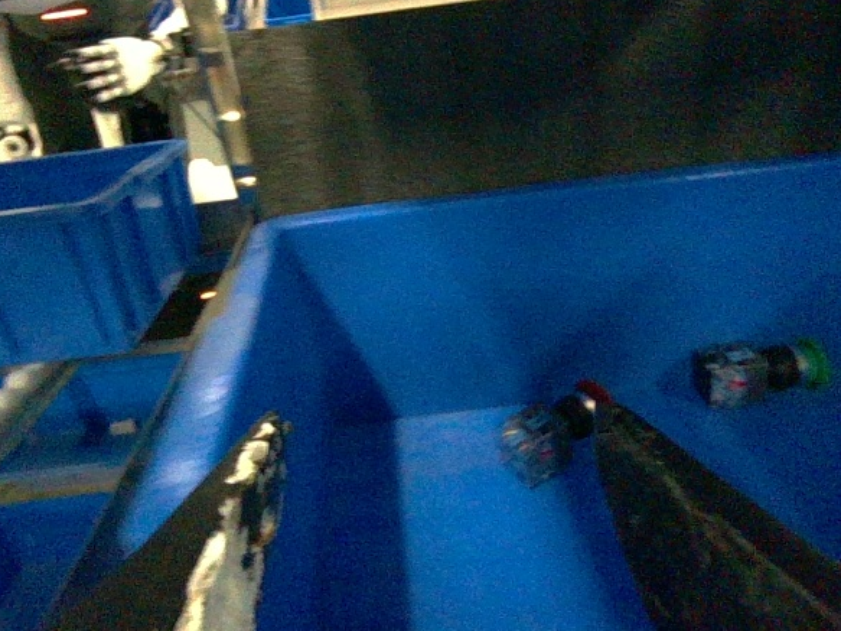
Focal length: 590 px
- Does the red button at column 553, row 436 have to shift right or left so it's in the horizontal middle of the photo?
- left
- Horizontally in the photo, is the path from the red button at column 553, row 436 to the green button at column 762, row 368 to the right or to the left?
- right
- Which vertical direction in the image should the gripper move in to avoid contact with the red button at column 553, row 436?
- up
